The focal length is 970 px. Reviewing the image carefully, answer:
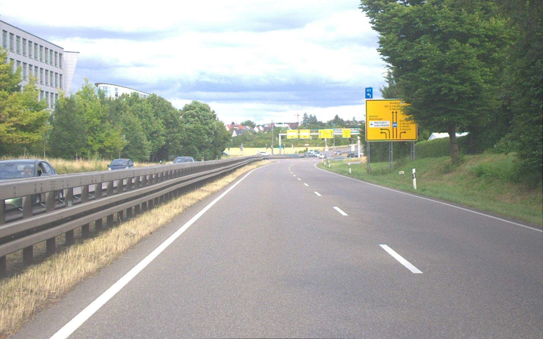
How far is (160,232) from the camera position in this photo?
18.1 m

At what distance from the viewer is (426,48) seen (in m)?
51.3

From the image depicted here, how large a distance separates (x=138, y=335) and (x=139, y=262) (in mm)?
5298

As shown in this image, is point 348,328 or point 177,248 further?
point 177,248

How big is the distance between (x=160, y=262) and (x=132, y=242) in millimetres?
2378

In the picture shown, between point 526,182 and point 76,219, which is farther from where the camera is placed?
point 526,182

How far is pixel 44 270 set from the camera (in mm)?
11788

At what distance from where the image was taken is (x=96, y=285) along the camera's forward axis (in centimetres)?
1116

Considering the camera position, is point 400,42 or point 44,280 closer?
point 44,280

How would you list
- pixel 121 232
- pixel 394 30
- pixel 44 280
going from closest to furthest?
pixel 44 280 < pixel 121 232 < pixel 394 30

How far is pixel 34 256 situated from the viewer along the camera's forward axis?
41.6ft

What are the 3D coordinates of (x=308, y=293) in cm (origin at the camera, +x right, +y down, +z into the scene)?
(43, 139, 1063)

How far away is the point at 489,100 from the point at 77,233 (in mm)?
40477

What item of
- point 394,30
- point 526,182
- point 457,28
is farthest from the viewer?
point 394,30

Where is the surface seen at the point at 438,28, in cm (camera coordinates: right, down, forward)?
(906, -732, 5204)

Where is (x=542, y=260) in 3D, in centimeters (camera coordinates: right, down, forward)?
(396, 136, 1406)

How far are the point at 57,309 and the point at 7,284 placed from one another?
1707 millimetres

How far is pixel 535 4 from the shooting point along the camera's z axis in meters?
35.1

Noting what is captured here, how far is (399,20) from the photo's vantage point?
53.0 metres

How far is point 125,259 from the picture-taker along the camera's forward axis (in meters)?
13.8

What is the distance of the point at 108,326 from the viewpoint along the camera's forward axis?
8.59m

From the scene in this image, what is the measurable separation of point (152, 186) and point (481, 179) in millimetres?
26087

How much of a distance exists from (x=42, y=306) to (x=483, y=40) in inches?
1720
